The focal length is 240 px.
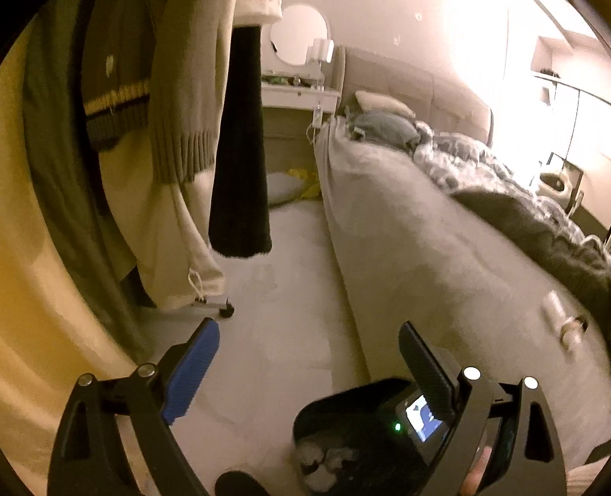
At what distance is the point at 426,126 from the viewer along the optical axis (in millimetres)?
1291

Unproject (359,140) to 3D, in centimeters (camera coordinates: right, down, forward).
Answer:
(25.8, -51.7, 106.0)

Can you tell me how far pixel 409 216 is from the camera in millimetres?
519

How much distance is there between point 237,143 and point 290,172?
123.2cm

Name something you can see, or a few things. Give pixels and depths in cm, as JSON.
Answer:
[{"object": "grey bed", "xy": [408, 238], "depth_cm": 48.3}, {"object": "pale carpet", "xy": [278, 270], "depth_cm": 92.1}]

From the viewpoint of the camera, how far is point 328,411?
30.2 centimetres

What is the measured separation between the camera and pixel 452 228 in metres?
0.454

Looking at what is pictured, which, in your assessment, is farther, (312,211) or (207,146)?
(312,211)

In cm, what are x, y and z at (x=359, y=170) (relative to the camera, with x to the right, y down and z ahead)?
(19.6, -28.0, 83.1)

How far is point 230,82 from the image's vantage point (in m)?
0.334

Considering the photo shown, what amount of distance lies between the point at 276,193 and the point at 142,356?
3.325ft

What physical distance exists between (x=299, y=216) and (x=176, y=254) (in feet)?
3.104

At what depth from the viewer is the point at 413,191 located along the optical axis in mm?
594

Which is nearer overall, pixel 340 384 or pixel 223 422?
pixel 223 422

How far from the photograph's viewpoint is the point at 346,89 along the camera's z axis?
1.361m

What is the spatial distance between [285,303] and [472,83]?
2.406 m

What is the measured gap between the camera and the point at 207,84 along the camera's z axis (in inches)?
7.14
